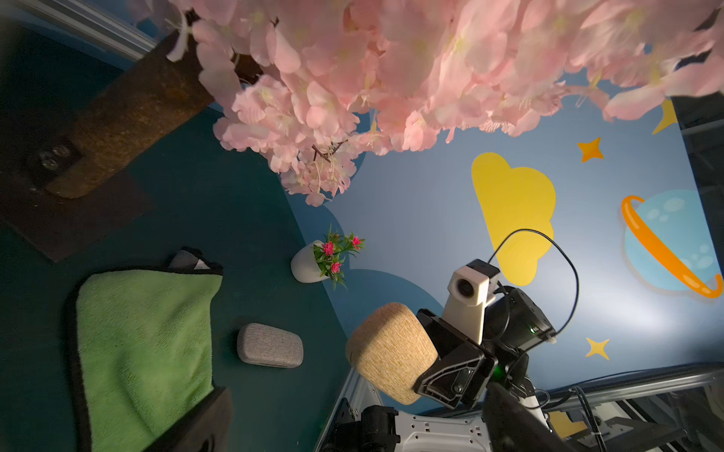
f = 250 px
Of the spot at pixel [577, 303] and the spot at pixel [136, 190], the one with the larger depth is the spot at pixel [577, 303].
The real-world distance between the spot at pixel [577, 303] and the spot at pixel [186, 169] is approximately 37.7 in.
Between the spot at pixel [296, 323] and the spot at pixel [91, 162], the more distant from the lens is the spot at pixel [296, 323].
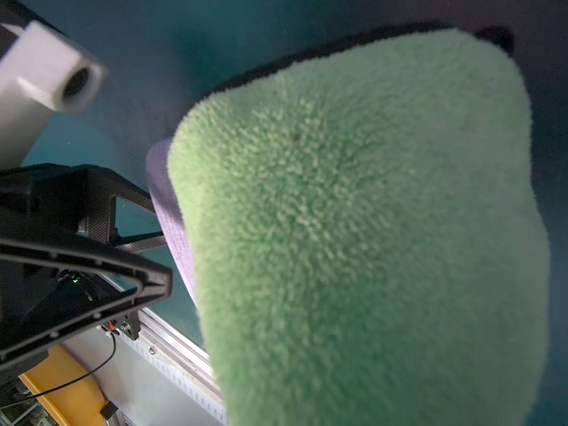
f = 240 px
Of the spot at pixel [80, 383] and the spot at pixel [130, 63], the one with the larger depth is the spot at pixel [80, 383].
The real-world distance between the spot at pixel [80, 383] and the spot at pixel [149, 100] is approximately 29.0 in.
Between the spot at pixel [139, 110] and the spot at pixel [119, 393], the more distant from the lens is the spot at pixel [119, 393].
